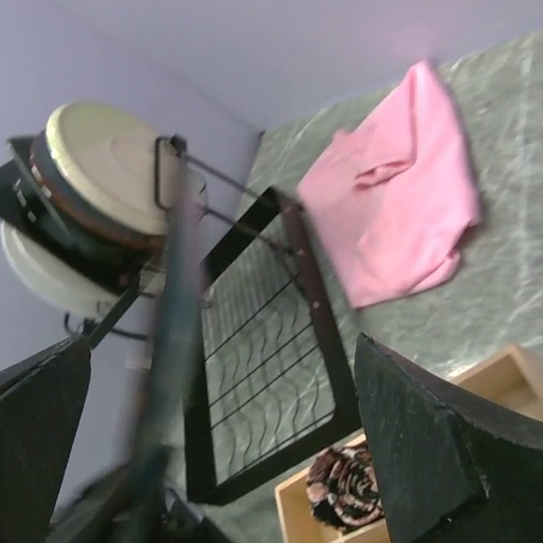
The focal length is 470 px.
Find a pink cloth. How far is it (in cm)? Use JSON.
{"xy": [388, 194], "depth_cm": 59.3}
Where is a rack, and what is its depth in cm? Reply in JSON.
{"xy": [273, 398], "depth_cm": 64.1}
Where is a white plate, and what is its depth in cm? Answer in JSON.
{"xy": [101, 144], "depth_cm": 53.9}
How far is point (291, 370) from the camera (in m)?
0.631
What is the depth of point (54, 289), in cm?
57.1
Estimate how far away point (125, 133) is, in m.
0.586
